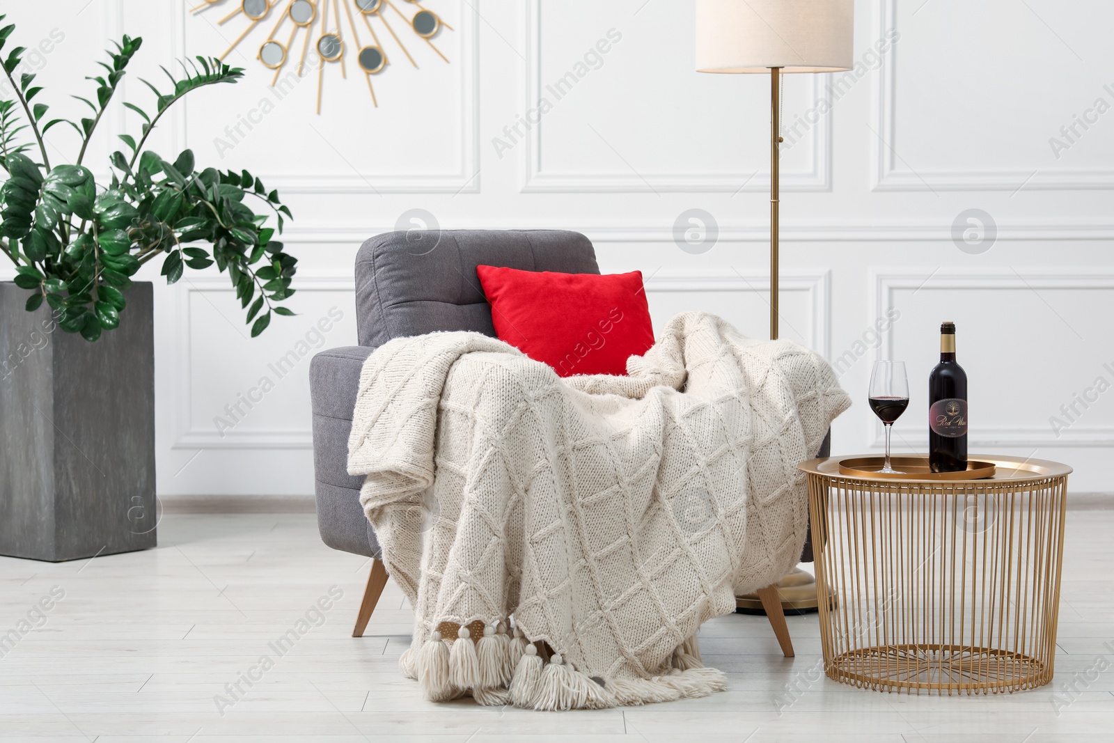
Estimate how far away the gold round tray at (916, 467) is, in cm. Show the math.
Edges: (838, 465), (995, 470)
Actual size ≈ 26.3 cm
Size in pixels = √((995 − 838)² + (470 − 465)²) = 157 px
Focal length ≈ 2110 px
Distance from the camera = focal length × actual size ÷ size in pixels = 2110 × 26.3 ÷ 157 = 353.5 cm
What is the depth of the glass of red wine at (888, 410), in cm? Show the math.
Edges: (888, 360), (888, 473)
Actual size ≈ 19.1 cm
Size in pixels = 473 − 360 = 113 px
Distance from the camera = focal length × actual size ÷ size in pixels = 2110 × 19.1 ÷ 113 = 356.6 cm
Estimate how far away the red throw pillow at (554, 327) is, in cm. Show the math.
Edges: (492, 319), (651, 325)
Actual size ≈ 34.7 cm
Size in pixels = √((651 − 492)² + (325 − 319)²) = 159 px
Distance from the camera = focal length × actual size ÷ size in pixels = 2110 × 34.7 ÷ 159 = 460.5 cm
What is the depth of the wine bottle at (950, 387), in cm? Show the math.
Edges: (948, 321), (948, 471)
Actual size ≈ 24.5 cm
Size in pixels = 471 − 321 = 150 px
Distance from the camera = focal length × actual size ÷ size in pixels = 2110 × 24.5 ÷ 150 = 344.6 cm
